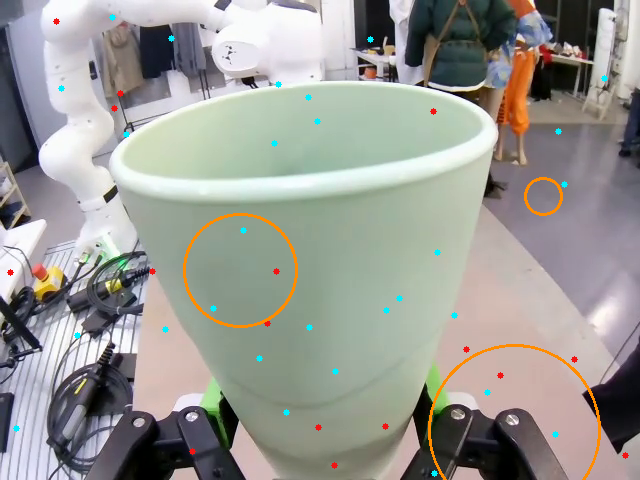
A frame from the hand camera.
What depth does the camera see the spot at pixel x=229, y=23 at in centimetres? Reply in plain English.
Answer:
I'd estimate 52 centimeters.
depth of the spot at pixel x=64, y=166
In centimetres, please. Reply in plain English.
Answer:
About 64 centimeters.
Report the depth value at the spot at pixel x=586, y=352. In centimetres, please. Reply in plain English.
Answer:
Roughly 130 centimeters from the viewpoint.
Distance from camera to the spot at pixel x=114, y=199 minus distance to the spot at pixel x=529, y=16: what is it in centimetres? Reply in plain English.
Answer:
My estimate is -67 centimeters.
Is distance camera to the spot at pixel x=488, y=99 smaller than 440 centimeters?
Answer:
yes
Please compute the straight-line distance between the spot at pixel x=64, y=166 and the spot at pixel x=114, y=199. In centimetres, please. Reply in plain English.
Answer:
18 centimeters or so.
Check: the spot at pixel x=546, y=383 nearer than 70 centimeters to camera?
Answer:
yes
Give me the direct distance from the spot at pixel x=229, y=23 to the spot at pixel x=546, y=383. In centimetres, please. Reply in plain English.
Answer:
It comes to 74 centimeters.
